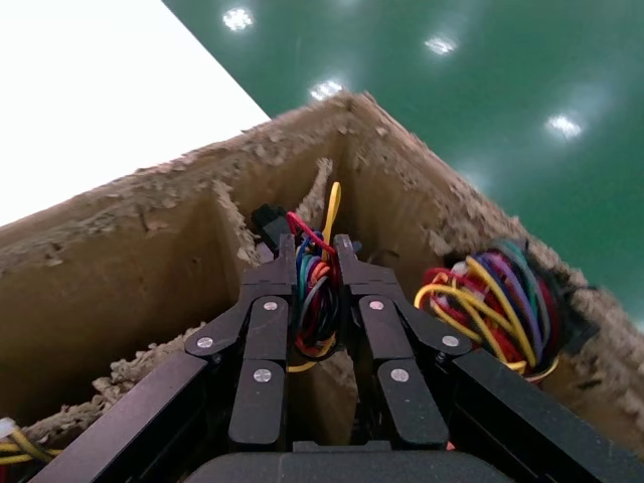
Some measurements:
### How far is the torn cardboard box @ (55, 301) to the spot at (412, 384)?
[A] 40.9 cm
[B] 22.2 cm
[B]

### What's the additional depth of the spot at (81, 123) compared with the spot at (201, 243)?
[A] 33.0 cm
[B] 19.7 cm
[A]

### Could you check which is nearer to the camera, the torn cardboard box @ (55, 301) or the spot at (240, 433)?
[A] the torn cardboard box @ (55, 301)
[B] the spot at (240, 433)
[B]

### Is the spot at (293, 270) nearer than 8 cm to the camera or not?
[A] Yes
[B] No
[B]

### The spot at (412, 384) is how far from the camera?
[A] 13.0 cm
[B] 3.8 cm
[C] 8.6 cm
[D] 5.7 cm
[C]

